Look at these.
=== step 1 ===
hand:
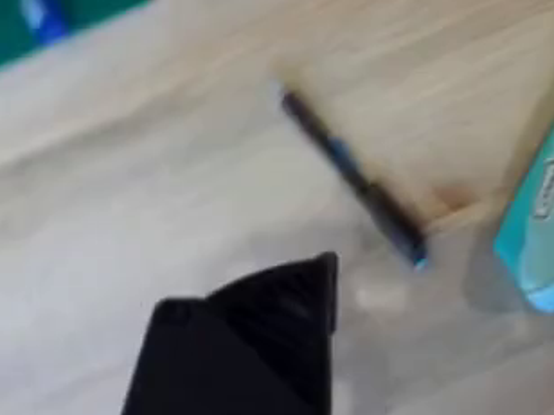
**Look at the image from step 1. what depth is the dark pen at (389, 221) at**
The camera is 381mm from the dark pen at (389, 221).

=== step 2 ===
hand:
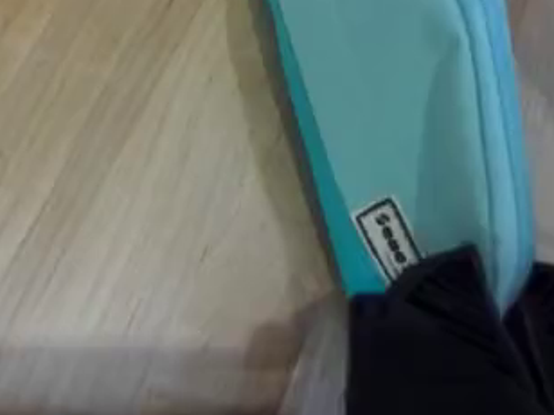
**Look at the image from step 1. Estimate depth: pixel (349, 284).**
Roughly 388mm from the viewpoint.

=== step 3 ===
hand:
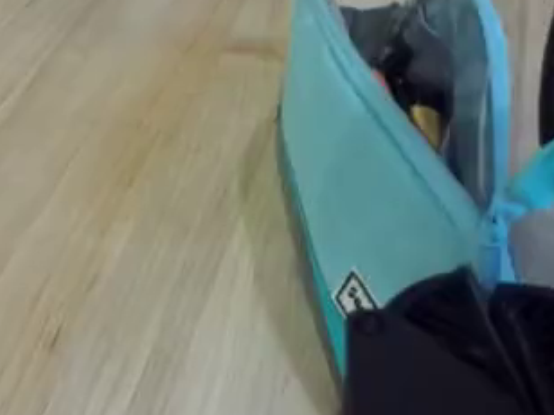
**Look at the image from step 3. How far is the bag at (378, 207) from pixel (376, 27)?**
Estimated: 170mm.

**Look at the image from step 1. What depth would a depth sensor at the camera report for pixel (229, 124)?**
About 414mm.

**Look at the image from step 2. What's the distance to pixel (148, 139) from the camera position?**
It's about 261mm away.

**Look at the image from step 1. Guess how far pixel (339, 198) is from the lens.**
I'd say 397mm.

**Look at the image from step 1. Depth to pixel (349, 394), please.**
Its depth is about 379mm.

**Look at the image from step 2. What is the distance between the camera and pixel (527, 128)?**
I'd estimate 303mm.

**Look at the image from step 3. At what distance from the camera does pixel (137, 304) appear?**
Estimated at 296mm.

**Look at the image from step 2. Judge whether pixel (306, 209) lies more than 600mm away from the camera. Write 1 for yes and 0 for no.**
0

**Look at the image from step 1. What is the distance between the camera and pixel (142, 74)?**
427mm.

